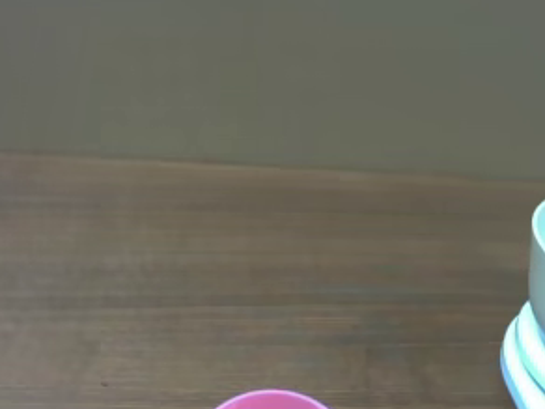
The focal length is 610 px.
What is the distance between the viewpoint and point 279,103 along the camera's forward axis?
60.4 cm

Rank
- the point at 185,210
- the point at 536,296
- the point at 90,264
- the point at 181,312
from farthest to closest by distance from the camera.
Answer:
the point at 185,210 → the point at 90,264 → the point at 181,312 → the point at 536,296

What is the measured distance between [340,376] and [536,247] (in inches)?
5.35

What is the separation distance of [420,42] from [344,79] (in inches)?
3.17

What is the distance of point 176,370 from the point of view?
0.353 meters

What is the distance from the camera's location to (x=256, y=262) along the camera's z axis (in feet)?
1.515

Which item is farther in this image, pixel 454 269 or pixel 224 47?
pixel 224 47

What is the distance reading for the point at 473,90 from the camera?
59.4 cm

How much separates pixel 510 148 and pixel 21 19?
0.485m

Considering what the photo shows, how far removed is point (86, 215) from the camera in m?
0.517

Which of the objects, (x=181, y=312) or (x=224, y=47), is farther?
(x=224, y=47)

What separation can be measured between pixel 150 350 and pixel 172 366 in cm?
2.1

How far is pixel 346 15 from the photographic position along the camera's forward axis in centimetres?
56.5

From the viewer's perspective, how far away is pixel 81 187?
56.3cm

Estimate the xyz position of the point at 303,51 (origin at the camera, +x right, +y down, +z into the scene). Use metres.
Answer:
(0.031, -0.144, 0.581)

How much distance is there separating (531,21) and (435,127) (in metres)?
0.134

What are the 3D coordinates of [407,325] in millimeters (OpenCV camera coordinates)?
(92, 82, 398)

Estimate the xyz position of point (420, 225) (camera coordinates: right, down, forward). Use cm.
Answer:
(13.3, 1.8, 53.1)

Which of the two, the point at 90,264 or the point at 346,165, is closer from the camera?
the point at 90,264

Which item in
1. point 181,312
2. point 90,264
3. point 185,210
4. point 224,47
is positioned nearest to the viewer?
point 181,312

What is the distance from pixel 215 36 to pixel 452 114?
244 mm

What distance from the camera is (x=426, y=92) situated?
23.45 inches

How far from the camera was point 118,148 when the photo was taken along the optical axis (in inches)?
24.74
